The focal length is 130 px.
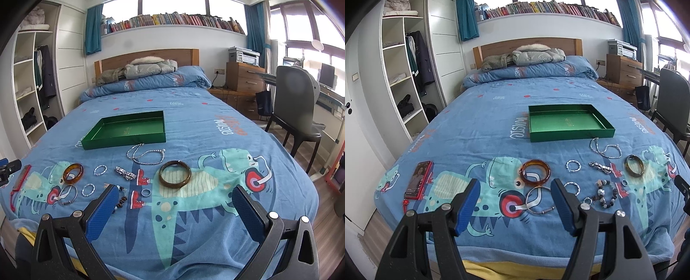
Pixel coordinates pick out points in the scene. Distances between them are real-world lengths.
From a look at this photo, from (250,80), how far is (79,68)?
2524mm

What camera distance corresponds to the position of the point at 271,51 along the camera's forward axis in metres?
1.238

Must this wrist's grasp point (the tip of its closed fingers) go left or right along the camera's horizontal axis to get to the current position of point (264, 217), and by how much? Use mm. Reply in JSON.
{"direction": "right", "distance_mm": 52}

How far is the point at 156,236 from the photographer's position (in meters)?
0.193

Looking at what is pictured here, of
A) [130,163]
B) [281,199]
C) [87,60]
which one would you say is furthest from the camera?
[87,60]

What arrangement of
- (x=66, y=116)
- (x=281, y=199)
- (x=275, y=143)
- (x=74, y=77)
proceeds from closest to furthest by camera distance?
1. (x=281, y=199)
2. (x=275, y=143)
3. (x=66, y=116)
4. (x=74, y=77)

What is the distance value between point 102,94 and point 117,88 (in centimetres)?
20.2

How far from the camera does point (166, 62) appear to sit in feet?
4.483

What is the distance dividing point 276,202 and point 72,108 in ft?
6.914

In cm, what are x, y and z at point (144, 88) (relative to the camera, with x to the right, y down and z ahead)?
(-34.4, -63.4, 132.8)

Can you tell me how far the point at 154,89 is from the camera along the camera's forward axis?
1.321 m

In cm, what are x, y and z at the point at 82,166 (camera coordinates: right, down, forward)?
(-28.3, 5.9, 33.1)

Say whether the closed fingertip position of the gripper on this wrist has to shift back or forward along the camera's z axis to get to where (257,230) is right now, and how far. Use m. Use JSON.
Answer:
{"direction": "back", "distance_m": 0.072}

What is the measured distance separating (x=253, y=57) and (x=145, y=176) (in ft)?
6.949

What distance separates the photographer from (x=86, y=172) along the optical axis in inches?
12.34

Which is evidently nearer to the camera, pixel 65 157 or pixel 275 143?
pixel 65 157

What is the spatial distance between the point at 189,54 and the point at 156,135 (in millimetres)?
1750

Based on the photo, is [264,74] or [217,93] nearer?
[264,74]

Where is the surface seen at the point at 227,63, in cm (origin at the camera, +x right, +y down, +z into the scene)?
(80.3, -129.4, 165.9)

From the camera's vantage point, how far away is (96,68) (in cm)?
150.6

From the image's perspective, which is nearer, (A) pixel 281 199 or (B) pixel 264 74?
(A) pixel 281 199

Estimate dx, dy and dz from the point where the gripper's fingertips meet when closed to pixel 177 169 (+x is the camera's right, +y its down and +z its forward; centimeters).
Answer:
(0.4, 1.8, 19.1)

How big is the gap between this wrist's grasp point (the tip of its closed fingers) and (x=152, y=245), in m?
0.147

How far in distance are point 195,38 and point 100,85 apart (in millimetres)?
1478

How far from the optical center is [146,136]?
39.7cm

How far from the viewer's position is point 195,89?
1.272m

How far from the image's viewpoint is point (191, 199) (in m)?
0.250
